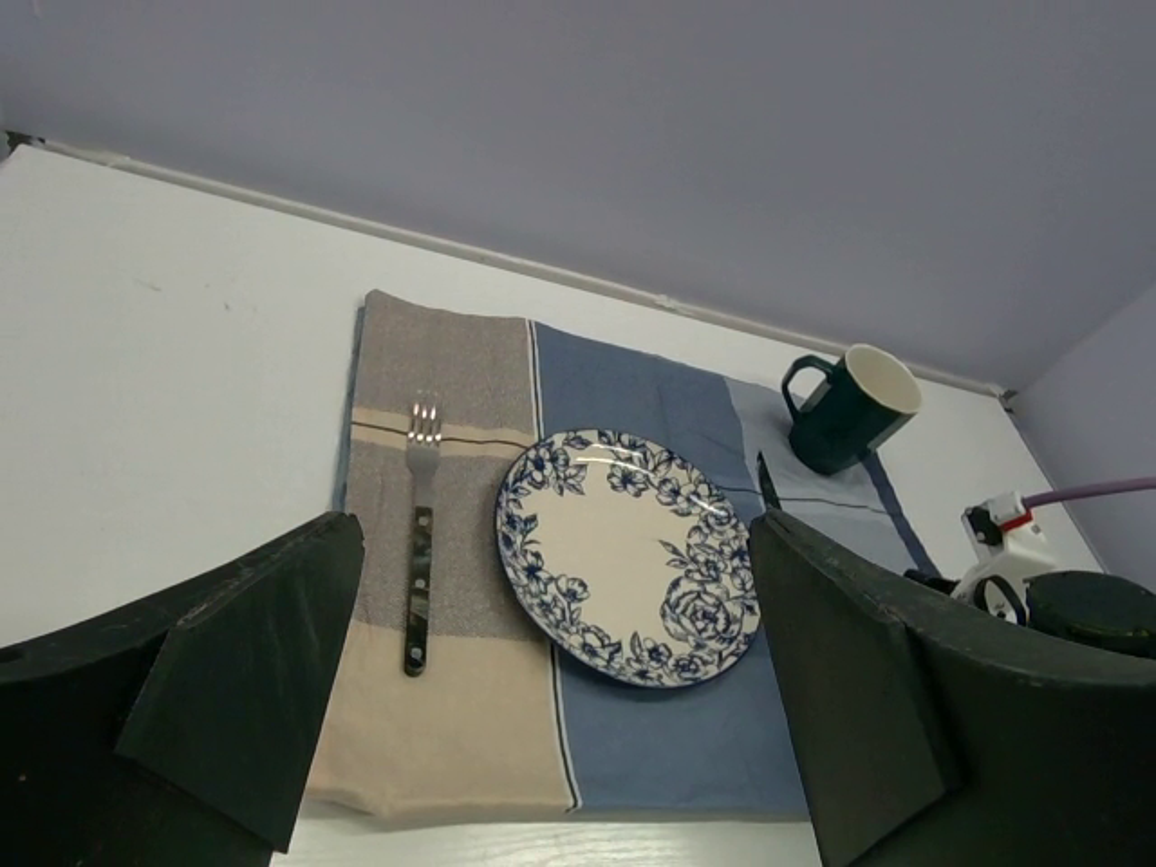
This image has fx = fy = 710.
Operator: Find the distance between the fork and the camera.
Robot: around 46.6 cm
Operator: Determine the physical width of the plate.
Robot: around 21.0 cm
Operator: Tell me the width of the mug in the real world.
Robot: around 12.1 cm
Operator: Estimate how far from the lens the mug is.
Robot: around 62.2 cm
